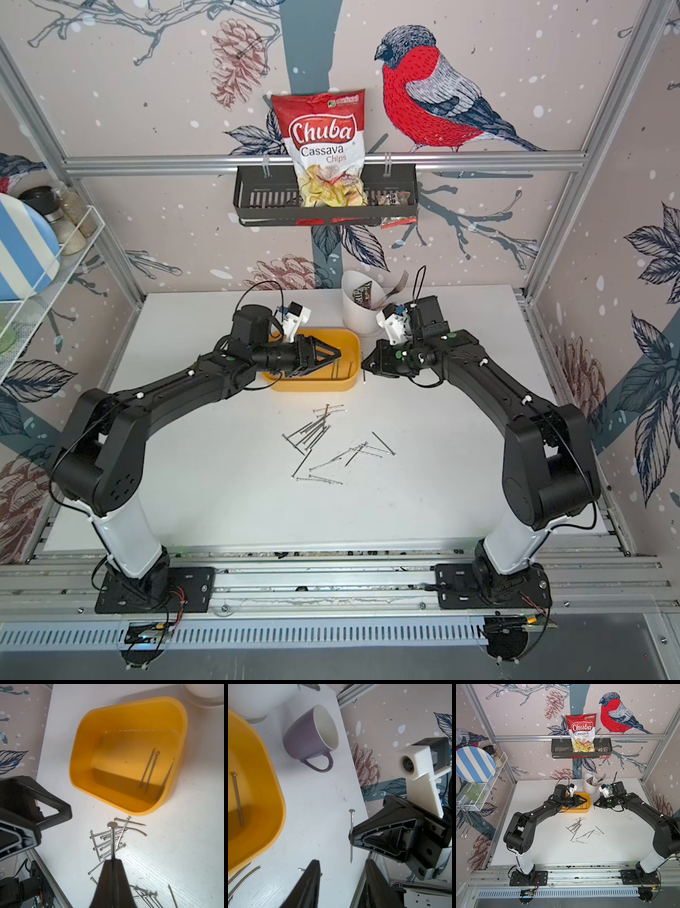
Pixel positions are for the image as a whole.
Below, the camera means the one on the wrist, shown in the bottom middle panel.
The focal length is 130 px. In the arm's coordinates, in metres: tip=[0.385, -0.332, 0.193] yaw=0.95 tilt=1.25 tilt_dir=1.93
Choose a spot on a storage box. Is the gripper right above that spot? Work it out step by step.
Storage box: at (278, 804)
Where the gripper would land: (237, 861)
Offset right in the picture ≈ 0.004 m
Offset up in the picture ≈ 0.070 m
Picture right, in the arm's axes = (cos(yaw), sin(yaw)) = (cos(0.95), sin(0.95)) = (0.582, 0.813)
Picture up, in the arm's axes = (-sin(yaw), cos(yaw)) = (-0.813, 0.582)
Move = offset right × picture right + offset up × picture up = 0.004 × (0.582, 0.813) + 0.070 × (-0.813, 0.582) = (-0.055, 0.044) m
New position = tip + move = (0.385, -0.332) + (-0.055, 0.044) = (0.330, -0.288) m
Distance to move = √((-0.055)² + 0.044²) = 0.070 m
Lined up (within 0.02 m)? 0.070 ≥ 0.02, so no
